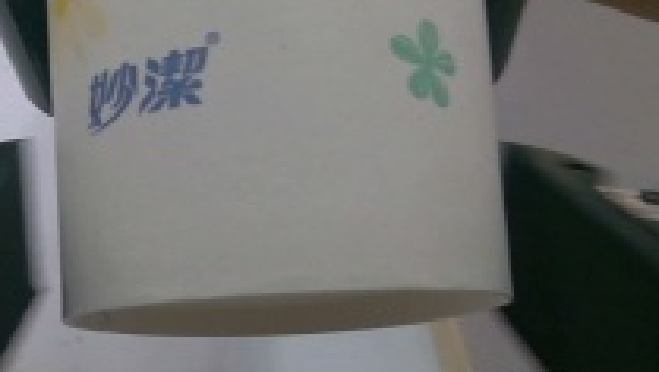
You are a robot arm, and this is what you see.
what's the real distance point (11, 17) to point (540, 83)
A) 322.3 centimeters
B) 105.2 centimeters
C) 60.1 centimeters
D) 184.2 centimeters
D
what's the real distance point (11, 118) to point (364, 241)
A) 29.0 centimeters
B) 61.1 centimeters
A
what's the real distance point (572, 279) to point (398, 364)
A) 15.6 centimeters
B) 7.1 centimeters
A
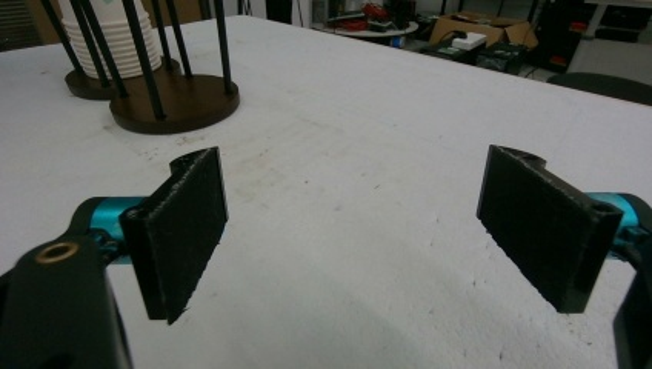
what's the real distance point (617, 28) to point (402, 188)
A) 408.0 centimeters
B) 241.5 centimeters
B
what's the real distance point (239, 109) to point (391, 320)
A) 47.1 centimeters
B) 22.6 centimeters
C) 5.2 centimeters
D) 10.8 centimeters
B
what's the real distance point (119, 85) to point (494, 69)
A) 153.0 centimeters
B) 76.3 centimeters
A
